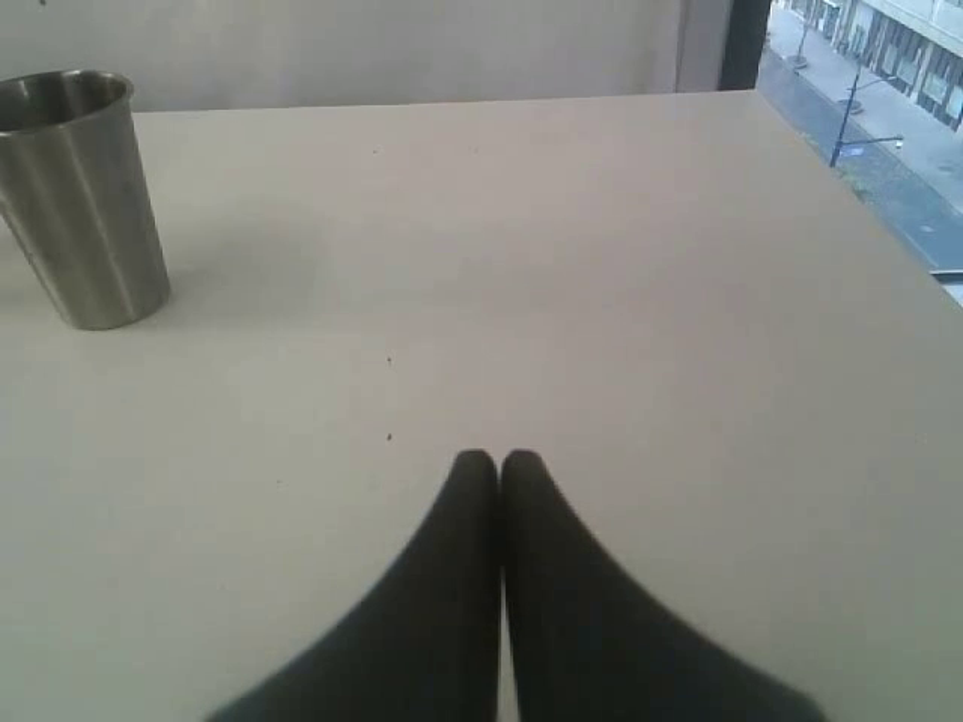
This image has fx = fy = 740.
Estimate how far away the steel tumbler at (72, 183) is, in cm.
41.2
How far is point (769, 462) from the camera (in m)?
0.34
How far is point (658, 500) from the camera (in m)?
0.33
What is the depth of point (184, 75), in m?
0.78
